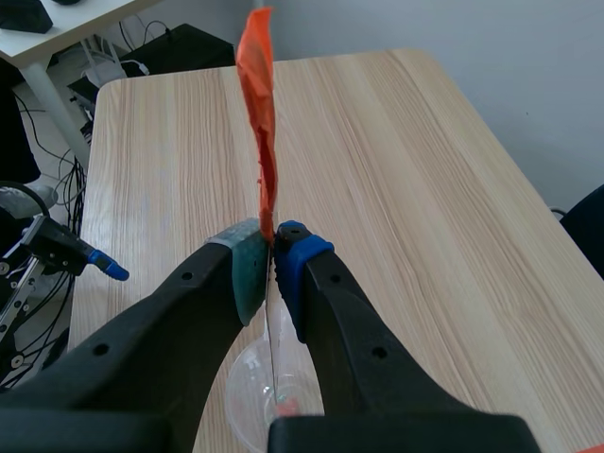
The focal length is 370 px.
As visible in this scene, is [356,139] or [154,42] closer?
[356,139]

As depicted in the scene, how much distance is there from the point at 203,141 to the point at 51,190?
3.304 ft

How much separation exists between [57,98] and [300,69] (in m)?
0.537

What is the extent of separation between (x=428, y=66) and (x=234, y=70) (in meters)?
0.354

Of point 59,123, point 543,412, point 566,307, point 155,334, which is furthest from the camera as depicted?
point 59,123

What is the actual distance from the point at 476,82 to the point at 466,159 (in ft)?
1.721

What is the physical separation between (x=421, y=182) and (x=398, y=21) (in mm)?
715

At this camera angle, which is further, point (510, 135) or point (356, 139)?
point (510, 135)

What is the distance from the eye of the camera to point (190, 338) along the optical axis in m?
0.082

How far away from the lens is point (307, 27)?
1.295m

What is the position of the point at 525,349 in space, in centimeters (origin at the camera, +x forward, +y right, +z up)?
(39.1, 24.1, -13.3)

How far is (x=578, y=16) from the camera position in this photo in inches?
28.13

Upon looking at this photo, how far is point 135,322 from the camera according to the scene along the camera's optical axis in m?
0.071

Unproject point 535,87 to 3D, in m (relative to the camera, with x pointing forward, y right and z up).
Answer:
(0.846, 0.547, 0.326)

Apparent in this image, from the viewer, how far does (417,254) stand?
17.85 inches

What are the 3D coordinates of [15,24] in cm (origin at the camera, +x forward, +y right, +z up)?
(71.0, -55.1, 39.0)

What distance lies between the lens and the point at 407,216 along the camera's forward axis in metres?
0.485

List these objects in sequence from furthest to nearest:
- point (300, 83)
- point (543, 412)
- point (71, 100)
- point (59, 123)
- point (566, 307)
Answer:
1. point (71, 100)
2. point (59, 123)
3. point (300, 83)
4. point (566, 307)
5. point (543, 412)

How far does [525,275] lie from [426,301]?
0.434 ft

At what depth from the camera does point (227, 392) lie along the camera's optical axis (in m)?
0.361

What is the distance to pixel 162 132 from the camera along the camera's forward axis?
560mm

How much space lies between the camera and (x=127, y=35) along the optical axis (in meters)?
1.496

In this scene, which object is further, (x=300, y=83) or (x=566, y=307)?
(x=300, y=83)
